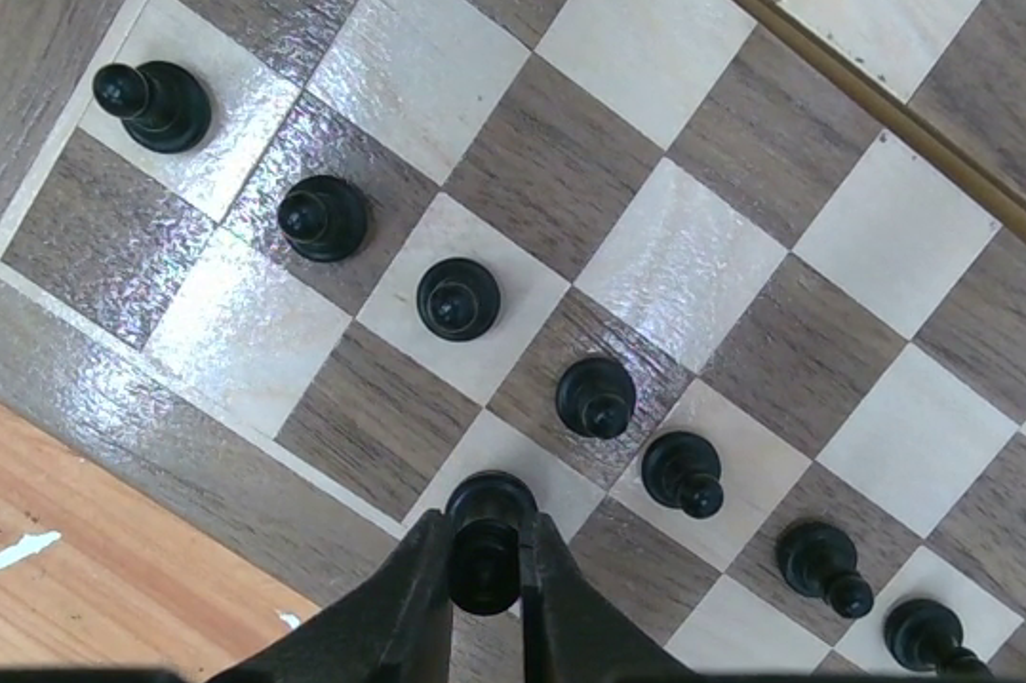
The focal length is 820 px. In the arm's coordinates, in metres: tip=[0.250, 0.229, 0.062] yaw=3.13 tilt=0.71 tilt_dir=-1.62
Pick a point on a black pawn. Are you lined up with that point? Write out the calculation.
Black pawn: pixel (151, 96)
Going straight down, the gripper lands at: (488, 532)
Offset right in the picture ~ -0.055 m
Offset up in the picture ~ 0.075 m
Picture right, in the arm's axes = (cos(yaw), sin(yaw)) = (cos(3.13), sin(3.13)) = (-1.000, 0.012)
Picture up, in the arm's axes = (-sin(yaw), cos(yaw)) = (-0.012, -1.000)
Move = offset right * picture right + offset up * picture up = -0.055 * (-1.000, 0.012) + 0.075 * (-0.012, -1.000) = (0.054, -0.076) m
Goal = tip + move = (0.250, 0.229) + (0.054, -0.076) = (0.304, 0.153) m
Distance to move = sqrt(0.054**2 + (-0.076)**2) = 0.093 m
Lined up (within 0.02 m)? 0.093 >= 0.02, so no
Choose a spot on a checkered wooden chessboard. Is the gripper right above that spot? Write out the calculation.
Checkered wooden chessboard: pixel (581, 134)
Going straight down, the gripper lands at: (488, 532)
Offset right in the picture ~ 0.017 m
Offset up in the picture ~ 0.072 m
Picture right, in the arm's axes = (cos(yaw), sin(yaw)) = (cos(3.13), sin(3.13)) = (-1.000, 0.012)
Picture up, in the arm's axes = (-sin(yaw), cos(yaw)) = (-0.012, -1.000)
Move = offset right * picture right + offset up * picture up = 0.017 * (-1.000, 0.012) + 0.072 * (-0.012, -1.000) = (-0.018, -0.072) m
Goal = tip + move = (0.250, 0.229) + (-0.018, -0.072) = (0.232, 0.157) m
Distance to move = sqrt((-0.018)**2 + (-0.072)**2) = 0.074 m
Lined up (within 0.02 m)? 0.074 >= 0.02, so no
